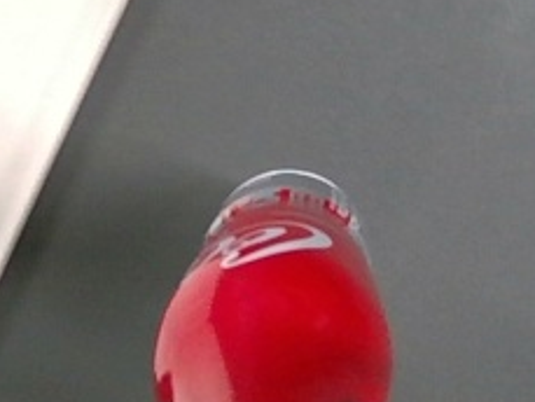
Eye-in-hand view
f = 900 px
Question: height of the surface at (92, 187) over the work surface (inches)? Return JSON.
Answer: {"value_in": 0.0}

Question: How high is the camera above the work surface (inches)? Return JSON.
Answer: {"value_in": 17.1}

